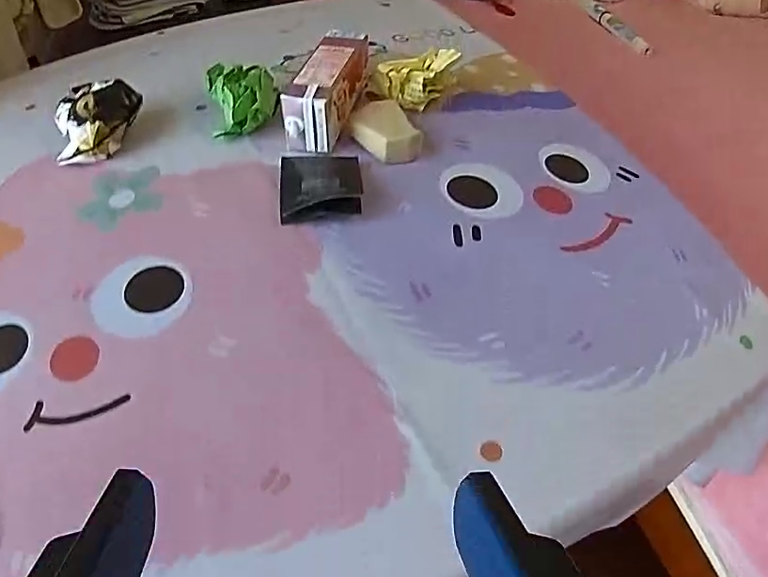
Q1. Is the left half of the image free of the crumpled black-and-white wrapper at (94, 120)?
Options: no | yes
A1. no

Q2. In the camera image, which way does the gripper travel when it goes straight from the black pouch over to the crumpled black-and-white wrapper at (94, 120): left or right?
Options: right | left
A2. left

